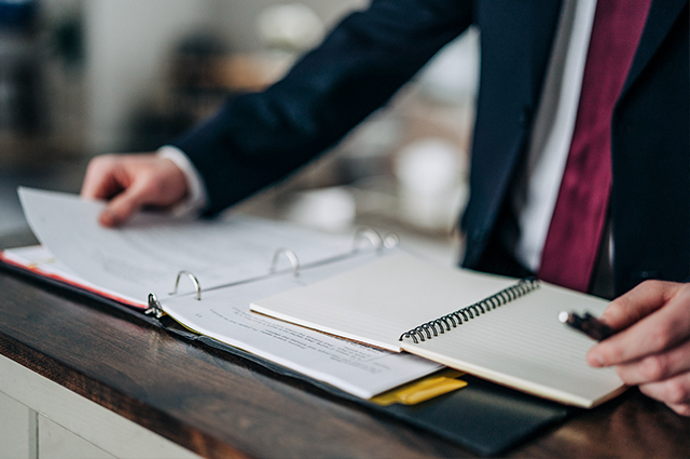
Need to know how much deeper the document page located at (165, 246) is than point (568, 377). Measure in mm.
290 millimetres
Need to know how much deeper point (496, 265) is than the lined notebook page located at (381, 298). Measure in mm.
250 millimetres
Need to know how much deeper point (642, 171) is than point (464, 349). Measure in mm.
188 millimetres
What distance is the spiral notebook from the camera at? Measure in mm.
667 millimetres
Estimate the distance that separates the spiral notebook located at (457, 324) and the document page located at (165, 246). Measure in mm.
349 millimetres
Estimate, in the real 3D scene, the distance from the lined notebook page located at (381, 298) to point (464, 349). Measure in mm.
114 millimetres
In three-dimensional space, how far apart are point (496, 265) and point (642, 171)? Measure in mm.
211 millimetres
